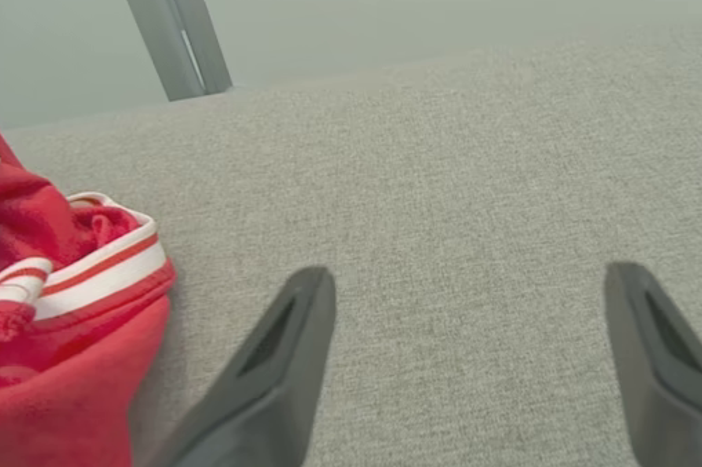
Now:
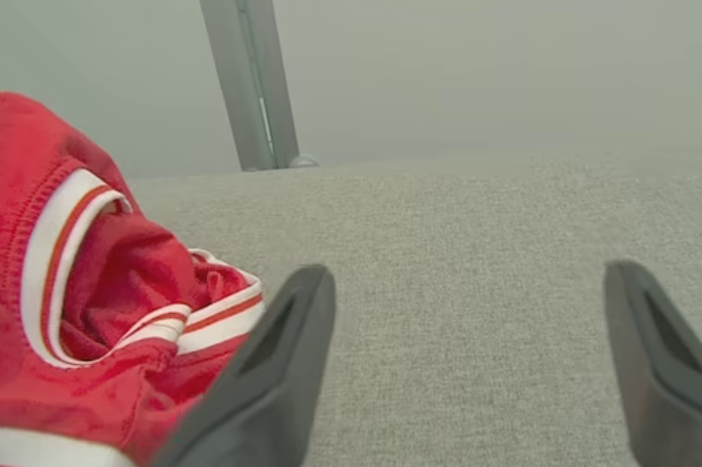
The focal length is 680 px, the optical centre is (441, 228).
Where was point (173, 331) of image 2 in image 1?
[25, 290]
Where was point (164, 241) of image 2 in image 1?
[39, 189]
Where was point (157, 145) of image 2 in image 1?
[70, 87]
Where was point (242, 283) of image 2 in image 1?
[131, 224]
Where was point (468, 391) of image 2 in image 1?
[405, 322]
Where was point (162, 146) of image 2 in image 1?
[75, 88]
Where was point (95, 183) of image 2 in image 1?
out of view
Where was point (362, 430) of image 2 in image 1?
hidden
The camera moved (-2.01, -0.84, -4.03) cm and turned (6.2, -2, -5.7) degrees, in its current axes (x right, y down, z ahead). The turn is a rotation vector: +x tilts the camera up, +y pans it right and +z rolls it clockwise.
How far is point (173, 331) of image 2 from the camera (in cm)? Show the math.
Same point in image 1: (25, 290)
Lens distortion: small
Without the rotation = (25, 290) rotated by (-6.2, 2, 5.7) degrees = (44, 323)
Shift in x = 44 - 173 = -129 px
Pixels from centre = 44 - 441 = -397 px
Depth = (focal length × move right - pixels from centre × move ahead) / shift = (680 × (-2.01) - (-397) × (-4.03)) / (-129) = (-1366.8 - 1599.91) / (-129) = -2966.71 / (-129) = 23.0 cm
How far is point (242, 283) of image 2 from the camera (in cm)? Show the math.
Same point in image 1: (131, 224)
Lens distortion: small
Without the rotation = (131, 224) rotated by (-6.2, 2, 5.7) degrees = (157, 268)
Shift in x = 157 - 242 = -85 px
Pixels from centre = 157 - 441 = -284 px
Depth = (focal length × move right - pixels from centre × move ahead) / shift = (680 × (-2.01) - (-284) × (-4.03)) / (-85) = (-1366.8 - 1144.52) / (-85) = -2511.32 / (-85) = 29.5 cm
